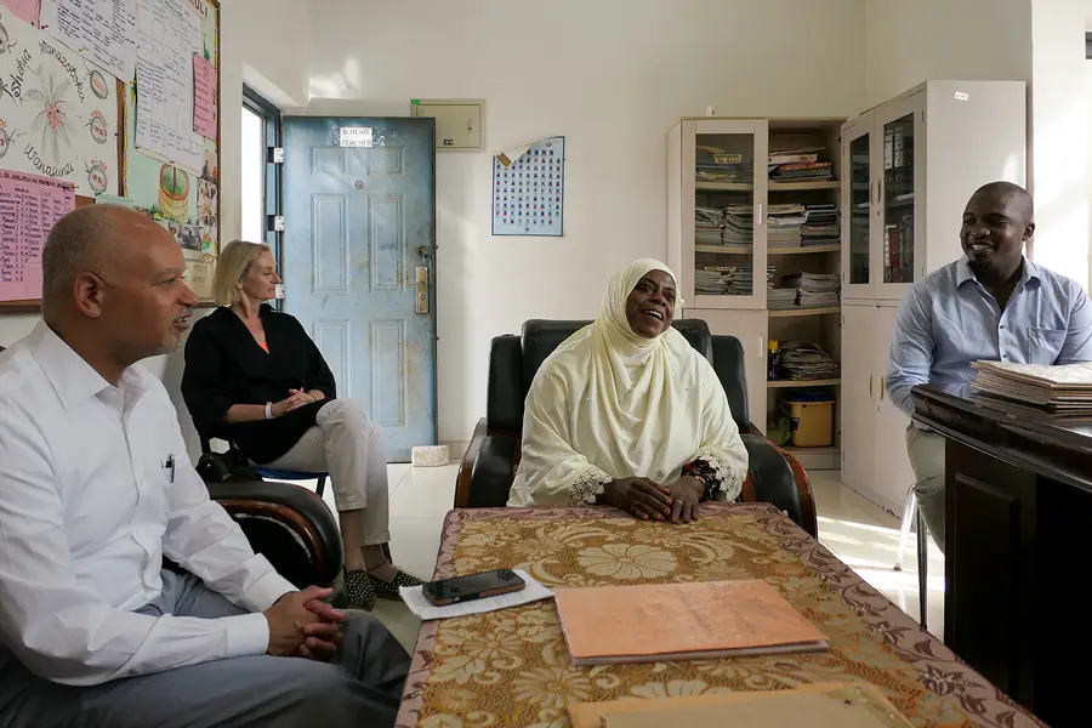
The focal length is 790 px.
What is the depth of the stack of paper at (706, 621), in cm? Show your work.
Opposite edges: (564, 638), (815, 624)
Physical size ~ 33.2 cm
Apparent size = sqrt((815 - 564)**2 + (638 - 624)**2) = 251 px
Depth = focal length * physical size / apparent size = 790 * 33.2 / 251 = 104.5 cm
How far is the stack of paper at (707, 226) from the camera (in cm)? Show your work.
Opposite edges: (709, 207), (709, 245)
Physical size ~ 20.8 cm
Apparent size = 245 - 207 = 38 px
Depth = focal length * physical size / apparent size = 790 * 20.8 / 38 = 432.4 cm
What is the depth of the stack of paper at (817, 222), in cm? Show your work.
Opposite edges: (819, 204), (819, 246)
Physical size ~ 23.8 cm
Apparent size = 246 - 204 = 42 px
Depth = focal length * physical size / apparent size = 790 * 23.8 / 42 = 447.7 cm
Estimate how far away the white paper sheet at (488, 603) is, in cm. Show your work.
Opposite edges: (406, 606), (541, 584)
Physical size ~ 19.6 cm
Apparent size = sqrt((541 - 406)**2 + (606 - 584)**2) = 137 px
Depth = focal length * physical size / apparent size = 790 * 19.6 / 137 = 113.0 cm
